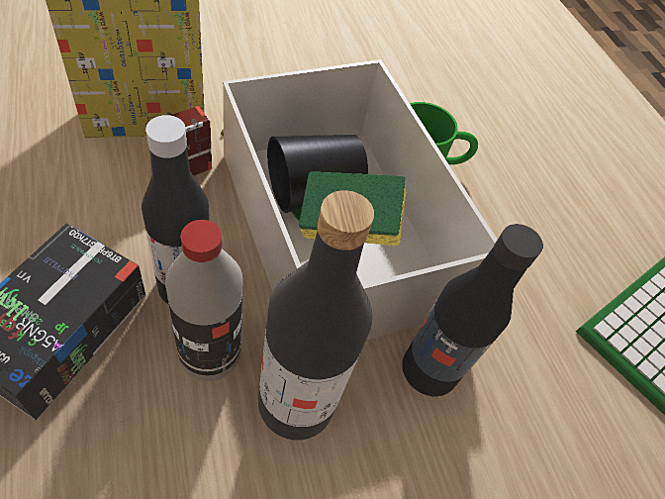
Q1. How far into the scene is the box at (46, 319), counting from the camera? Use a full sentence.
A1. The depth at the box at (46, 319) is 50.2 cm.

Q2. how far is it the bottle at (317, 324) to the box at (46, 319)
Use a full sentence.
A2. The real-world distance between the bottle at (317, 324) and the box at (46, 319) is approximately 28.5 cm.

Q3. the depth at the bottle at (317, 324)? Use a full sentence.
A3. The bottle at (317, 324) lies at roughly 37.2 cm from the camera.

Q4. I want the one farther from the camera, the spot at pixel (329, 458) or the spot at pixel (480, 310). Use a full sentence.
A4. Checking the spot at pixel (329, 458) against the spot at pixel (480, 310), the farther from the camera turns out to be the spot at pixel (329, 458).

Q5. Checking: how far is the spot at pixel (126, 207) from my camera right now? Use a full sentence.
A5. The camera's distance to the spot at pixel (126, 207) comes out to 66.4 cm.

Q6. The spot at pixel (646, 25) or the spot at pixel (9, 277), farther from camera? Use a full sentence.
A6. Of the spot at pixel (646, 25) and the spot at pixel (9, 277), the more distant from the viewpoint is the spot at pixel (646, 25).

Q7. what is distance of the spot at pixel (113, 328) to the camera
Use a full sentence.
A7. The spot at pixel (113, 328) appears at a camera distance of 56.4 cm.

